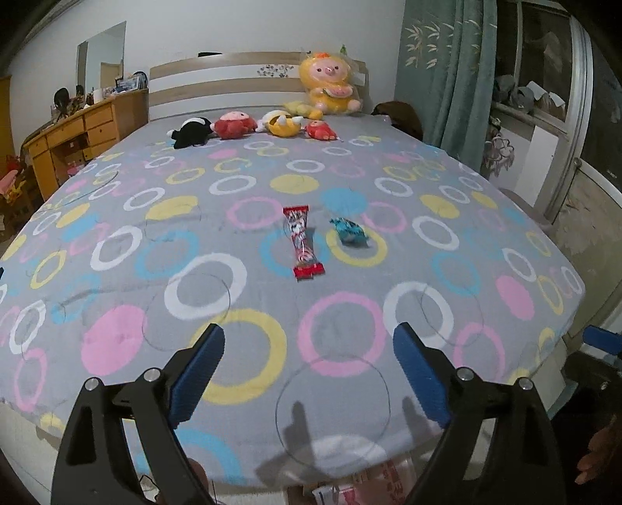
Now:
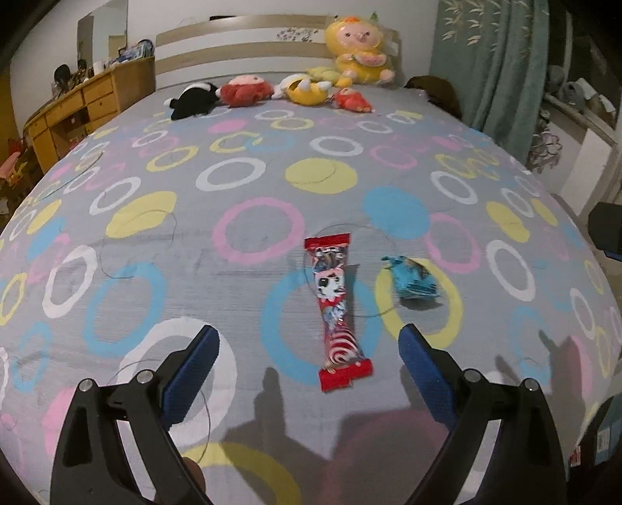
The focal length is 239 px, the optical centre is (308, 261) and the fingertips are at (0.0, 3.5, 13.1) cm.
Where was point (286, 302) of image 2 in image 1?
[273, 243]
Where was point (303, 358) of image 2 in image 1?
[284, 265]
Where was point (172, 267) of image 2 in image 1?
[201, 231]
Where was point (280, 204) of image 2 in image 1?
[268, 199]
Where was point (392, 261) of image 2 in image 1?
[335, 221]
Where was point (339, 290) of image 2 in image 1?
[302, 228]
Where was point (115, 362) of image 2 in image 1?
[164, 281]
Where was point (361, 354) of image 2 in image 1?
[316, 260]
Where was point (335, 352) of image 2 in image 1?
[301, 256]
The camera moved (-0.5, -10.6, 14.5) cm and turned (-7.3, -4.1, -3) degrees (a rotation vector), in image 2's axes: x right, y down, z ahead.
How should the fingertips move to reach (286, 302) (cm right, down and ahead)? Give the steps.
In image 1: (273, 243)
Lens distortion: small
With the camera's turn undone = (273, 243) rotated by (7.3, 4.1, 3) degrees = (292, 211)
Shift in y = 211 - 302 = -91 px
Pixels from centre = 211 - 261 = -50 px
Depth = (focal length * move down - pixels from centre * move ahead) / shift = (239 * (-10.6) - (-50) * 14.5) / (-91) = (-2533.4 - (-725)) / (-91) = -1808.4 / (-91) = 19.9 cm
Right of the camera = (x - centre x) * depth / focal length = (286 - 308) * 19.9 / 239 = -1.8 cm
Down from the camera = (y - centre y) * depth / focal length = (302 - 261) * 19.9 / 239 = 3.4 cm
From the fingertips = (right, down, depth) - fingertips = (-1.8, 3.4, 19.9) - (0.0, 3.5, 13.1) = (-1.8, -0.1, 6.8) cm
Between the fingers? no
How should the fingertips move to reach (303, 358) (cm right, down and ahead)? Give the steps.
In image 1: (284, 265)
Lens distortion: small
With the camera's turn undone = (284, 265) rotated by (7.3, 4.1, 3) degrees = (302, 234)
Shift in y = 234 - 358 = -124 px
Pixels from centre = 234 - 261 = -27 px
Depth = (focal length * move down - pixels from centre * move ahead) / shift = (239 * (-10.6) - (-27) * 14.5) / (-124) = (-2533.4 - (-391.5)) / (-124) = -2141.9 / (-124) = 17.3 cm
Right of the camera: about -0.4 cm
Down from the camera: about 7.5 cm
From the fingertips = (right, down, depth) - fingertips = (-0.4, 7.5, 17.3) - (0.0, 3.5, 13.1) = (-0.4, 4.0, 4.2) cm
Between the fingers? no
